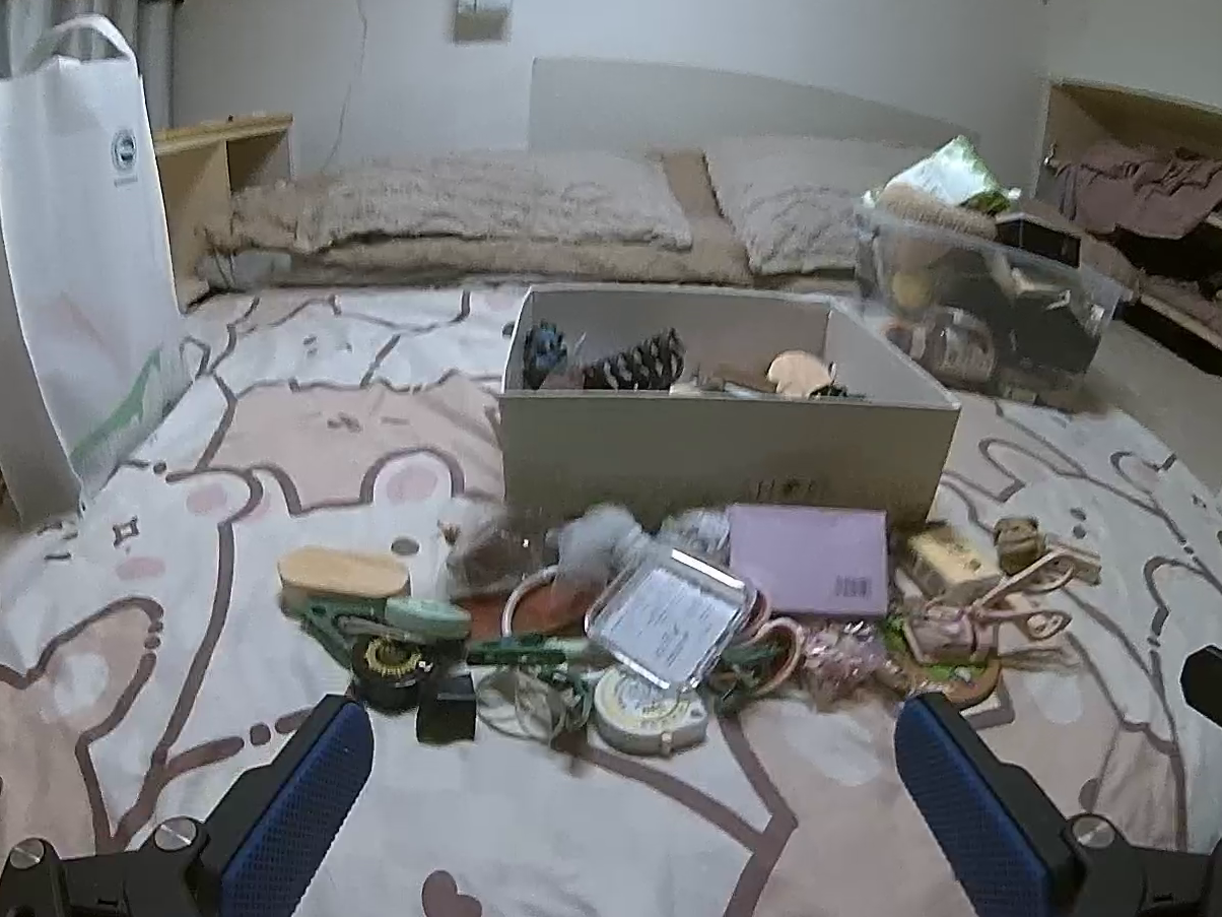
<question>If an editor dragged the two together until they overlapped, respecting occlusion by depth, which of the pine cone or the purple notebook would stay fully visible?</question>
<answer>the purple notebook</answer>
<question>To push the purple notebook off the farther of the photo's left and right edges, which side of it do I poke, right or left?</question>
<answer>right</answer>
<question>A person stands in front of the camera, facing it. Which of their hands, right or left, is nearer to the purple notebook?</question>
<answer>left</answer>
